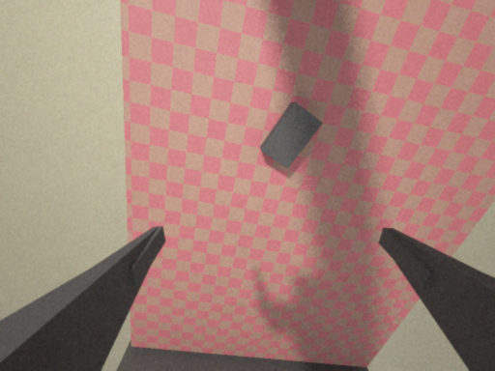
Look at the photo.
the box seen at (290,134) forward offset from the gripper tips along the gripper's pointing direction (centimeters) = 15.9
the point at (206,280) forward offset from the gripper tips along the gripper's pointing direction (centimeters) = 18.1
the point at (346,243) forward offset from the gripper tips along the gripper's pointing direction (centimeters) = 19.1
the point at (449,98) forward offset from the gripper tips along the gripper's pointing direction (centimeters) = 19.3
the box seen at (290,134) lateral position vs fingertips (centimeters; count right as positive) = +3.6
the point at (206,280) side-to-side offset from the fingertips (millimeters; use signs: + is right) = -89
